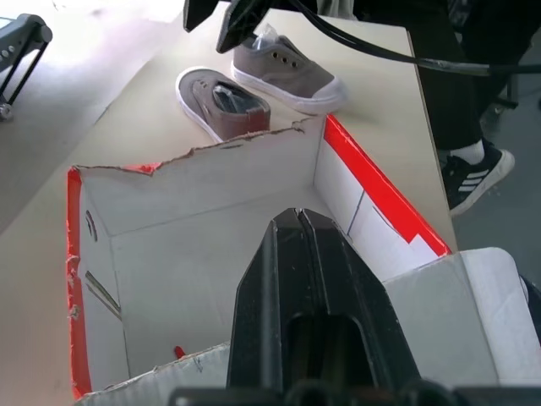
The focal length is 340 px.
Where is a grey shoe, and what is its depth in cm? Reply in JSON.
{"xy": [228, 112], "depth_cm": 30.3}
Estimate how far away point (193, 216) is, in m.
0.278
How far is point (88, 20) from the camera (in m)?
0.500
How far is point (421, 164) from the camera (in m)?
0.343
